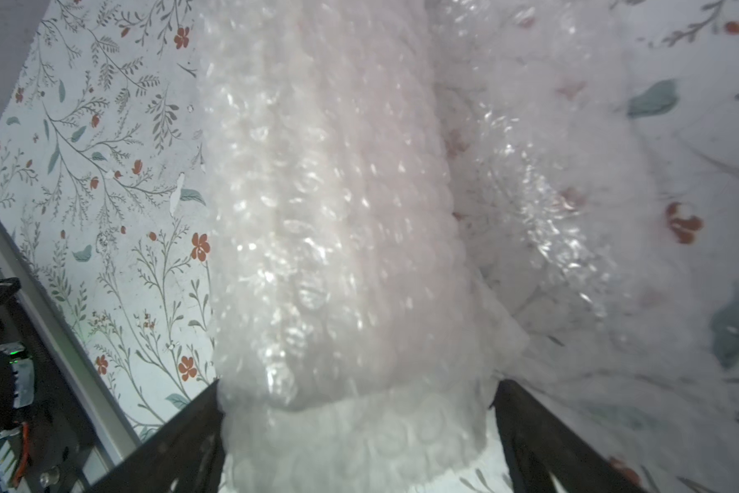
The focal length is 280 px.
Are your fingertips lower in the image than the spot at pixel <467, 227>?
yes

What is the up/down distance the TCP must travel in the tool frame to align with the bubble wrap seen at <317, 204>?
6.2 cm up

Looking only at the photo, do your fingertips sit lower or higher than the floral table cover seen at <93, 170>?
lower

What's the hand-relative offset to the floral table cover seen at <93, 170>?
25.0 cm left, 2.8 cm up, 18.8 cm forward

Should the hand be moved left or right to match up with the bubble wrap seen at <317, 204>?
left

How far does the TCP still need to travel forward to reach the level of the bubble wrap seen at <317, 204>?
0.8 cm

